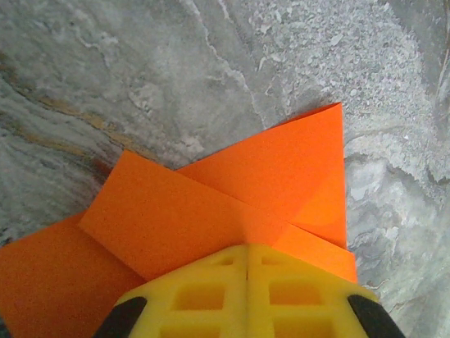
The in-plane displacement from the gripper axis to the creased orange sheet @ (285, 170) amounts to 0.5in right and 0.9in up.
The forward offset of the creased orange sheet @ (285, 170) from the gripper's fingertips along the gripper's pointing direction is 0.5in.
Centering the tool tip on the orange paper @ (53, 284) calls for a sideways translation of 1.5in left.
